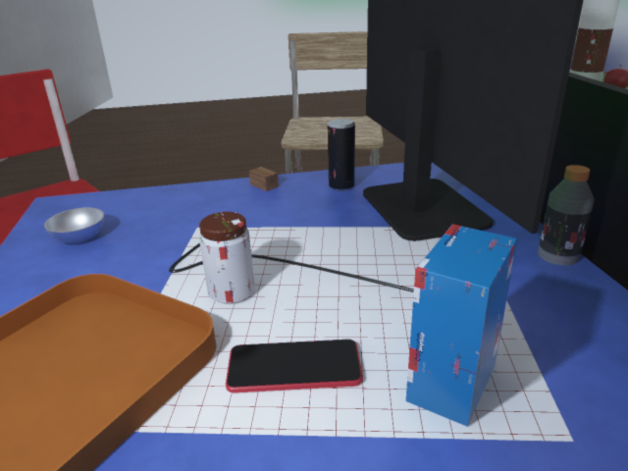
How distant is the bottle at pixel (567, 218) from the block at pixel (263, 179)? Roughly is fine. Use a full sentence.
Answer: As the crow flies, the block at pixel (263, 179) to the bottle at pixel (567, 218) is 56 centimeters.
Please identify which of the point at (283, 367) and the monitor at pixel (468, 105) is nearest the camera. Use a full sentence.
Answer: For the point at (283, 367) versus the monitor at pixel (468, 105), closer to the camera is the point at (283, 367).
What's the difference between how far the bottle at pixel (567, 218) is and how far the phone at pixel (293, 366) is from the camera? Roughly is fine. Use a full sentence.
Answer: With the phone at pixel (293, 366) set to zero depth, the bottle at pixel (567, 218) sits at 15 centimeters.
Give the depth of the block at pixel (263, 179) relative to the camera. Roughly is fine. Tell me briefly.
Answer: The depth of the block at pixel (263, 179) is 102 centimeters.
Compute the depth of the point at (588, 195) in camera coordinates. Roughly is fine. Use a full sentence.
Answer: By my estimate, the point at (588, 195) is 71 centimeters from the camera.
Is it the point at (366, 196) or the point at (4, 340) that's farther from the camera? Use a full sentence.
Answer: In this photo, of the point at (366, 196) and the point at (4, 340), the more distant one is the point at (366, 196).
Give the 3D distance separating the phone at pixel (293, 366) and the monitor at pixel (468, 105). Roughly is fine. Use a full sentence.
Answer: distance from the phone at pixel (293, 366) to the monitor at pixel (468, 105) is roughly 44 centimeters
